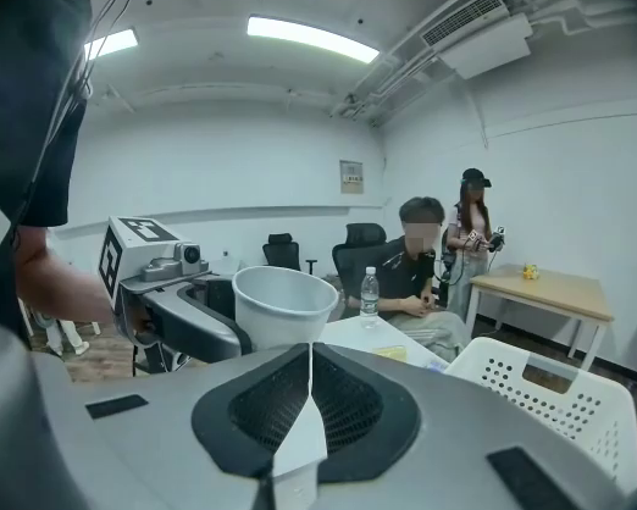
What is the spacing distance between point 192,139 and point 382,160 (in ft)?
10.21

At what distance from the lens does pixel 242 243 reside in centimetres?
251.2

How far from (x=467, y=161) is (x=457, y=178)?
251mm

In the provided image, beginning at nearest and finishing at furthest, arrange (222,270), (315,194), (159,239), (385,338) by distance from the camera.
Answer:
(159,239) < (385,338) < (222,270) < (315,194)

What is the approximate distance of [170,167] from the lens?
6.476ft

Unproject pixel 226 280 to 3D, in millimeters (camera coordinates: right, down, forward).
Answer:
(-91, 25, 171)

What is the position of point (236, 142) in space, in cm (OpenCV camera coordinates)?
(-115.0, -160.1, 223.8)

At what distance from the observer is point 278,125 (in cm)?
239.9

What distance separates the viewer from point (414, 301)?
34.45 inches

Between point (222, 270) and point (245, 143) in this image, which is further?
point (245, 143)

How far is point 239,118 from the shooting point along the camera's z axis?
7.183 feet

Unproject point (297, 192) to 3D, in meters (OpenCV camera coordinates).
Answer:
(-0.312, -0.934, 2.654)

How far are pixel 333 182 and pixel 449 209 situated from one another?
1.72 metres

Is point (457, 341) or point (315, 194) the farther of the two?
point (315, 194)

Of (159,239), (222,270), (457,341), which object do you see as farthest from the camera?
(222,270)

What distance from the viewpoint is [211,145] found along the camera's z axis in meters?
2.13

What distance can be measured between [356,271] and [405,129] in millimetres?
2699

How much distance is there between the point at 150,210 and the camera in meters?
1.96

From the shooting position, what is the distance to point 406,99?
7.215 feet

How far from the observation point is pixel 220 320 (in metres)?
0.10

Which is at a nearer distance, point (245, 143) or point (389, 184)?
point (245, 143)

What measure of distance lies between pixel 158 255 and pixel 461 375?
15.75 inches

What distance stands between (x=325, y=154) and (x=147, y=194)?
270.0 cm
